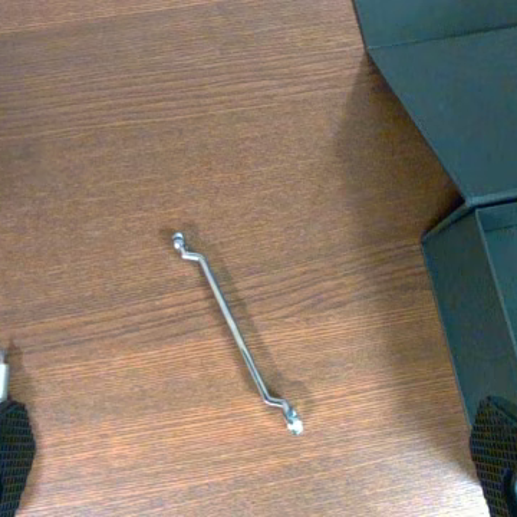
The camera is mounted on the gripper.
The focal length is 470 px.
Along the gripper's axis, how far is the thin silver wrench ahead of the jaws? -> About 171 millimetres.
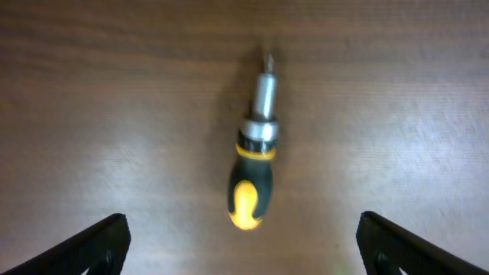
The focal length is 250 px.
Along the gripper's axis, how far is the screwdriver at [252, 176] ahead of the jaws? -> About 56 millimetres.
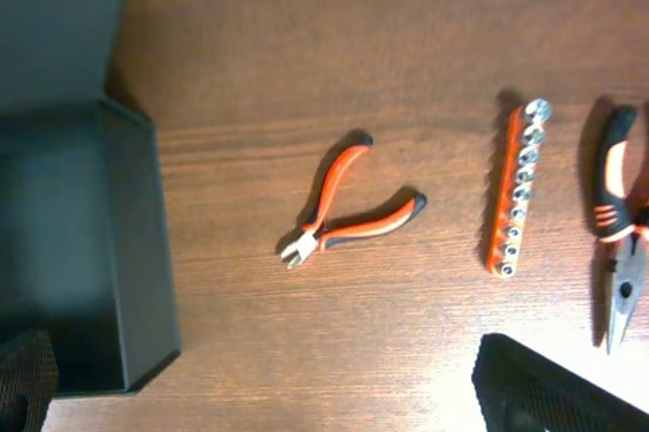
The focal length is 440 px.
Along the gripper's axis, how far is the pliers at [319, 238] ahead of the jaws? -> About 205 millimetres.
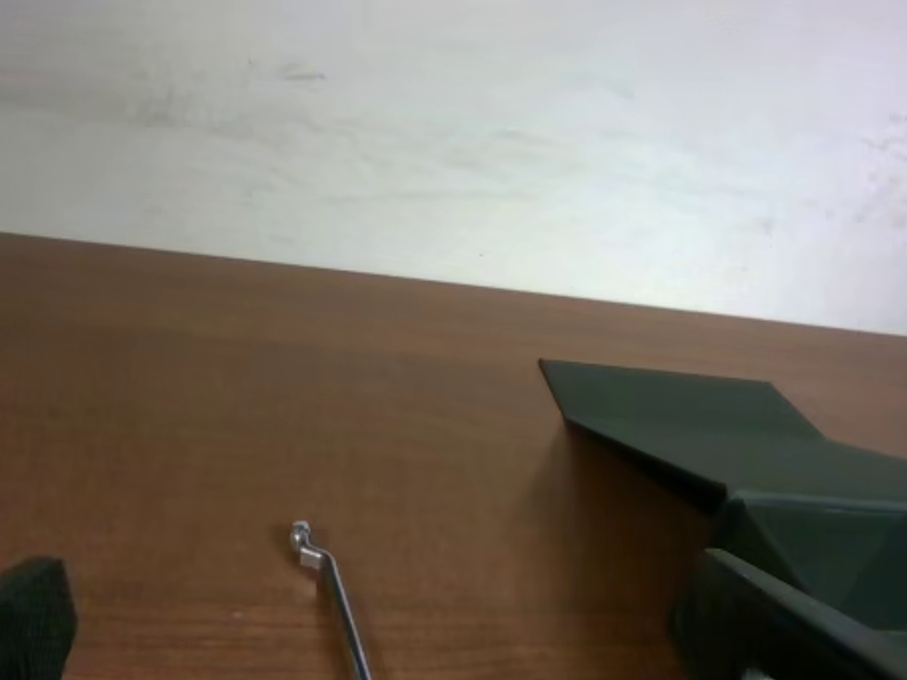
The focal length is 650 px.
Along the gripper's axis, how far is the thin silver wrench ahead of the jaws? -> About 163 millimetres.
